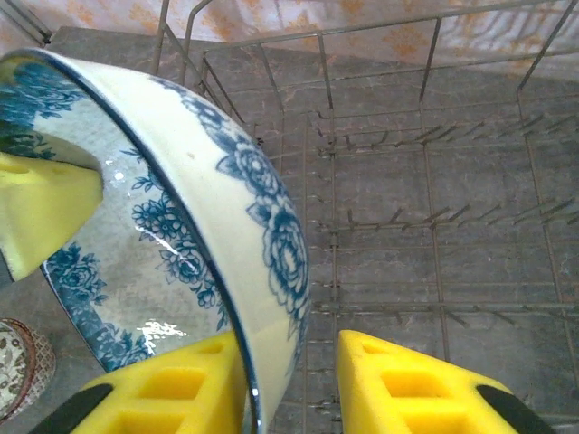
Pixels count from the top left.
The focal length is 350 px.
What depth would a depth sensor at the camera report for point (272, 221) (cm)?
7.0 cm or so.
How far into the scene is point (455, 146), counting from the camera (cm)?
Looks like 44.4 cm.
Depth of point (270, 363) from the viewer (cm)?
It's roughly 6.7 cm from the lens.
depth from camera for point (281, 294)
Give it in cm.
Depth: 6.9 cm.
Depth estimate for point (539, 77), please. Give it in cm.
Point (539, 77) sits about 45.1 cm away.
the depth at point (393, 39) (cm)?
Roughly 47.3 cm from the viewpoint.
